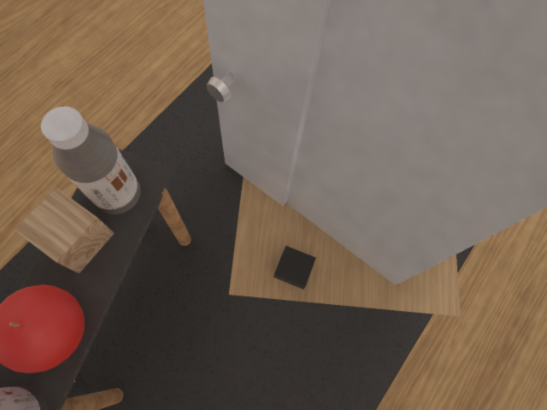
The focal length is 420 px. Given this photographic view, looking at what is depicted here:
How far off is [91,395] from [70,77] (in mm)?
1612

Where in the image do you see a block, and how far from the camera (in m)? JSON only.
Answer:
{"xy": [294, 267], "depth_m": 0.611}

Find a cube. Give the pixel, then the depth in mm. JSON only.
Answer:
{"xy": [65, 231], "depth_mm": 376}

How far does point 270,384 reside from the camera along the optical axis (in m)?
0.579

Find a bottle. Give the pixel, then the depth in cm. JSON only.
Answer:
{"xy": [91, 161], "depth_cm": 34.0}

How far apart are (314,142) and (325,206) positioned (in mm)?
140

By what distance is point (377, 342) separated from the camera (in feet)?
1.985

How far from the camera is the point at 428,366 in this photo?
1.416 metres

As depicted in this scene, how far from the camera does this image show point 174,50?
181.5 centimetres

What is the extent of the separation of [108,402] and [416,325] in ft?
1.408

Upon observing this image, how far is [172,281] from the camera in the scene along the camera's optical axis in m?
0.621

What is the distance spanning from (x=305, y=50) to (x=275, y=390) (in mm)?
449

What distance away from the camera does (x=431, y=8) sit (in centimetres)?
24.8

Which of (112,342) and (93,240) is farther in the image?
(112,342)

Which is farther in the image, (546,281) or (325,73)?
(546,281)

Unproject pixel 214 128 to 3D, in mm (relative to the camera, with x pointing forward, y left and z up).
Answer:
(713, 100, 130)

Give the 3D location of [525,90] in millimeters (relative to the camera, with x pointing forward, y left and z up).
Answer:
(249, -150, 68)

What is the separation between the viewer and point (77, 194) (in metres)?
0.442

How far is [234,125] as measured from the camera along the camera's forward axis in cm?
54.6

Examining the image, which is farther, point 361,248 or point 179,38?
point 179,38
